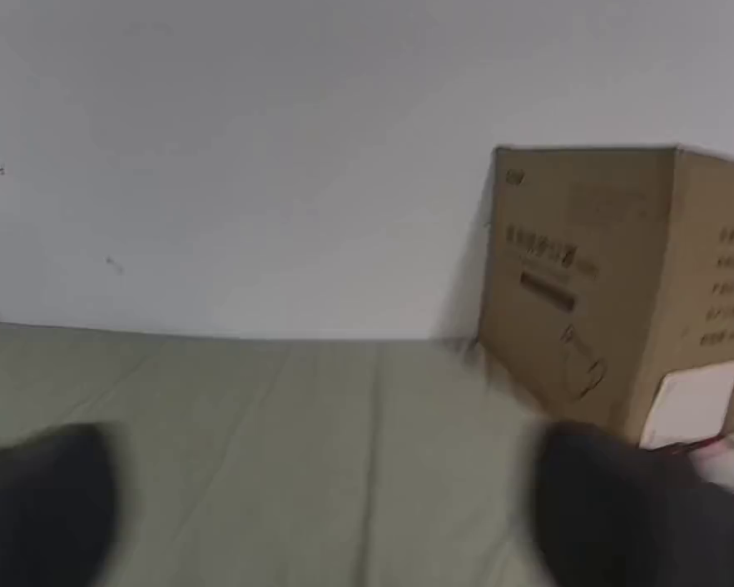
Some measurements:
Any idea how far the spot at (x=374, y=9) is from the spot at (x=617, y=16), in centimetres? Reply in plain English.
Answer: Approximately 70 centimetres.
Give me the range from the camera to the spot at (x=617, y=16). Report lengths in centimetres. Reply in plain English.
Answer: Roughly 105 centimetres from the viewpoint.
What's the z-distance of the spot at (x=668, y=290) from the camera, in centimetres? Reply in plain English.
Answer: Roughly 61 centimetres from the viewpoint.
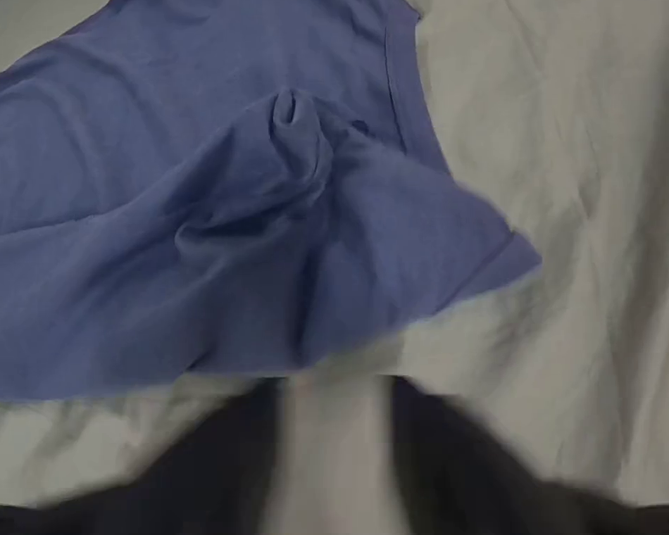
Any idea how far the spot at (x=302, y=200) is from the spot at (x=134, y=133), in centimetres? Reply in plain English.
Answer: Approximately 15 centimetres.
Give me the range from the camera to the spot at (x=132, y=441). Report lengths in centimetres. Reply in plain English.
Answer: Roughly 17 centimetres from the viewpoint.
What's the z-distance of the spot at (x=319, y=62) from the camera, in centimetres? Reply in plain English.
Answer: Roughly 23 centimetres from the viewpoint.
